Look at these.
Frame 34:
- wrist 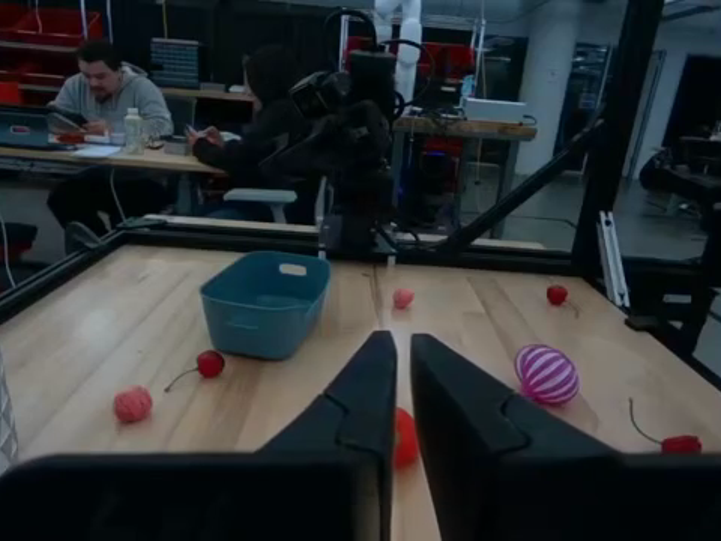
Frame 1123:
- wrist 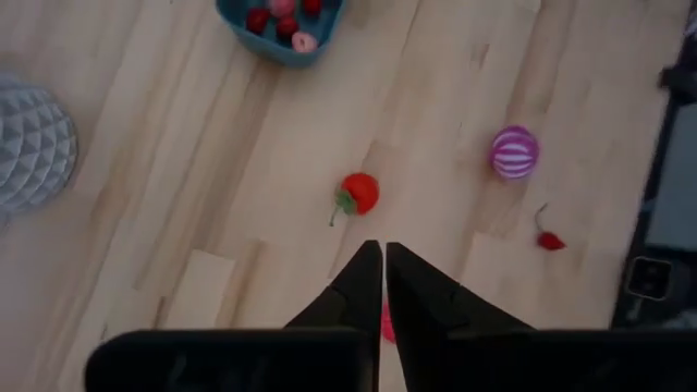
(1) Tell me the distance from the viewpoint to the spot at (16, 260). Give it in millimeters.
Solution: 311 millimetres.
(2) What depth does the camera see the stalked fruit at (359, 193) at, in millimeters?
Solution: That's 334 millimetres.
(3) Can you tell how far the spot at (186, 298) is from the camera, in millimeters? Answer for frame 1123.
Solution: 335 millimetres or so.
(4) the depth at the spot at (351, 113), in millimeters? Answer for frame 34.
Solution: Roughly 563 millimetres from the viewpoint.
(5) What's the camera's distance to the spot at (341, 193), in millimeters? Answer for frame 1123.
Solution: Approximately 339 millimetres.
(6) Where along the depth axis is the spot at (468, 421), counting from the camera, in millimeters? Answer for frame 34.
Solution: Around 68 millimetres.
